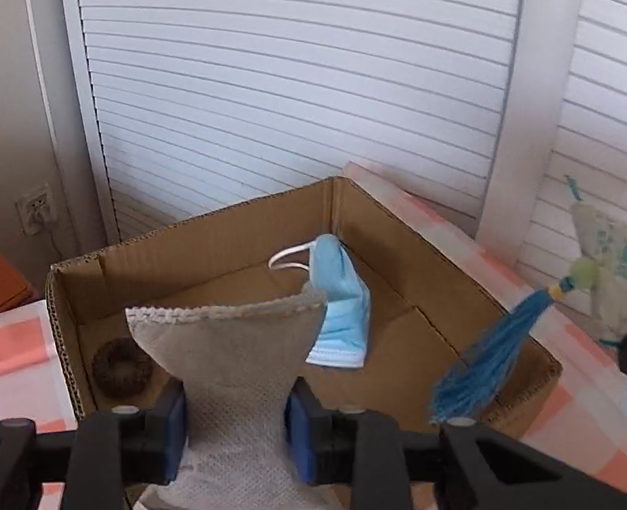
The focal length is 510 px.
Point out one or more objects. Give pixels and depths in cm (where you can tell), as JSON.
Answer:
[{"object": "open cardboard box", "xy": [201, 226], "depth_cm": 36.9}, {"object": "dark scrunchie", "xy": [124, 371], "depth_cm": 30.4}, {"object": "blue face mask", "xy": [340, 314], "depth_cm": 30.1}, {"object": "grey mesh pouch", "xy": [228, 347]}]

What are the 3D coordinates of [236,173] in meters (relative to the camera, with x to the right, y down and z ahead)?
(-0.110, -0.117, 0.716)

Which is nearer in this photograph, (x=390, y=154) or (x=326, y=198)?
(x=326, y=198)

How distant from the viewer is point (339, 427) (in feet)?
0.362

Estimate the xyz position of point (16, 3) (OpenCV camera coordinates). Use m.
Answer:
(-0.488, -0.439, 0.673)

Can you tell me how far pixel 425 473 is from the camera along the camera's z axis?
9.0cm

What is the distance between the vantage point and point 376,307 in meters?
0.379

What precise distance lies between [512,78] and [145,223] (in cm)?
74.4

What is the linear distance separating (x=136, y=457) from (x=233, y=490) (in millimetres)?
36

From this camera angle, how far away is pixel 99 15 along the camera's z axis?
0.702m

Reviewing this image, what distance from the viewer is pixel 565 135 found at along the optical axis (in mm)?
394

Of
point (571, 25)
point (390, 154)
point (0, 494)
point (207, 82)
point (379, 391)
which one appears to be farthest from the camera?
point (207, 82)

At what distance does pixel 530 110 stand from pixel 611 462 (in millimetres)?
287

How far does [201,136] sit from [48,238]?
457mm

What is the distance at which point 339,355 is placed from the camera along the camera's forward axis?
1.055 feet

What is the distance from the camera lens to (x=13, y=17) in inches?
26.76

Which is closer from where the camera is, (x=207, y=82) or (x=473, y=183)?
(x=473, y=183)

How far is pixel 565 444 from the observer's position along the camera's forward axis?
0.302m
